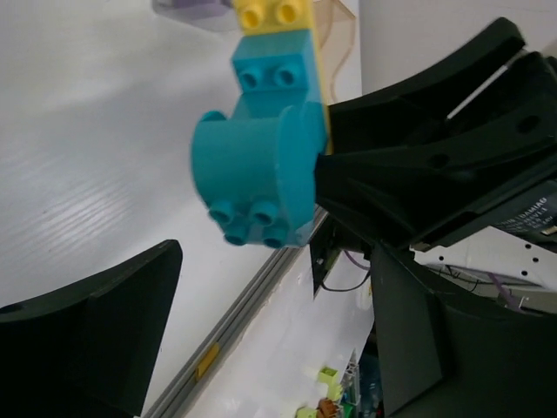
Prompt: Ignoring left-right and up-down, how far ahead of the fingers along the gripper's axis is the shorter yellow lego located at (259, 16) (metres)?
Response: 0.068

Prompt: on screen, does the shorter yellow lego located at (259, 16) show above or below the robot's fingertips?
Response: above

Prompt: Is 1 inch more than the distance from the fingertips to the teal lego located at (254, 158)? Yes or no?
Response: no

